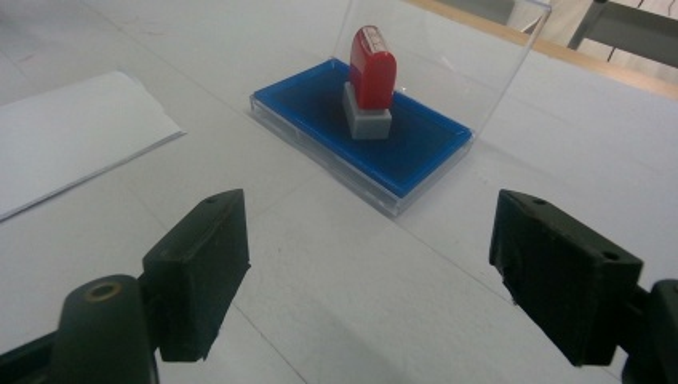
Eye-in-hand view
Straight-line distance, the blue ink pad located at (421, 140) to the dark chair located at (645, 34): 64 inches.
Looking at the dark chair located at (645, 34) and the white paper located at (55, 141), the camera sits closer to the white paper.
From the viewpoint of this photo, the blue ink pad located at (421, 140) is 9 inches away.
